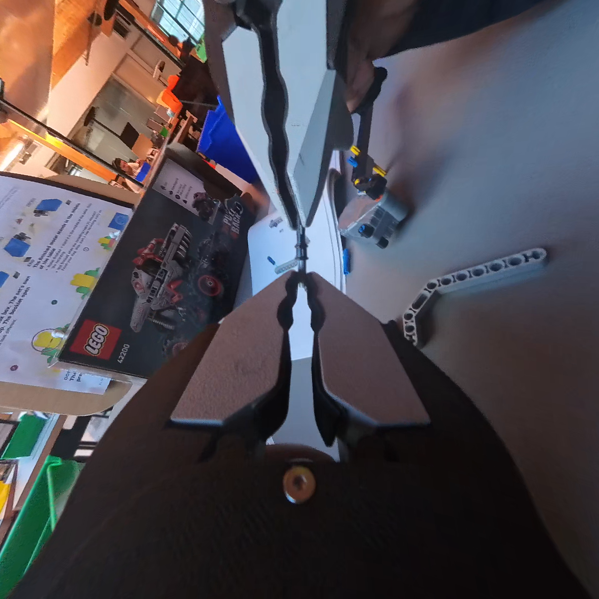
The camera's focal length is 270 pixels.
Comparing the point at [43, 7] and the point at [338, 133], the more distant object is the point at [43, 7].
The z-distance from the camera to the point at [424, 204] is 7.7 in.
The distance from the point at [424, 204] to the point at [22, 559] is 19.4 in.
Of the point at [17, 202] and the point at [396, 222], the more distant from the viewpoint is the point at [17, 202].
The estimated distance from the point at [17, 202] to the point at [338, 133] is 20.0 in.
